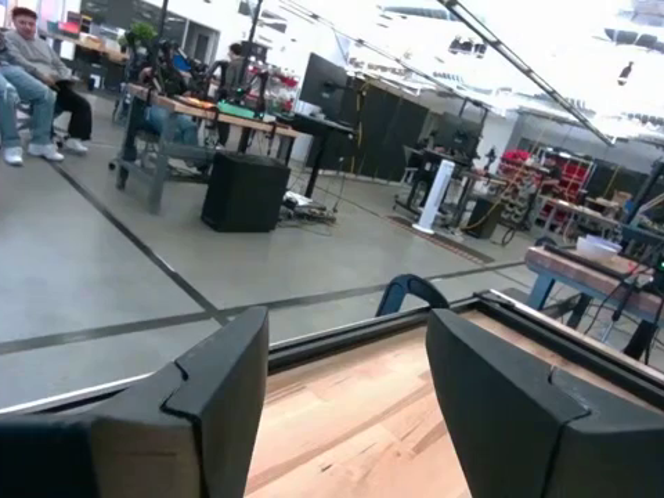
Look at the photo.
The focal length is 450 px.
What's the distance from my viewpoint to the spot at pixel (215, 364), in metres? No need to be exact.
Approximately 0.07 metres
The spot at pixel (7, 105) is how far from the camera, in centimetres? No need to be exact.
Approximately 290 centimetres
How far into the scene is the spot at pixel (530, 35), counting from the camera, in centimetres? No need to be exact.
Approximately 500 centimetres
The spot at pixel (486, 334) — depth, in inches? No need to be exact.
Approximately 4 inches
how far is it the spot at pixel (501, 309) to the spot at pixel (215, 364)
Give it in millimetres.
Approximately 768 millimetres
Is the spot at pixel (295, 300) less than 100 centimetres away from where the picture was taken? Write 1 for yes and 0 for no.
0
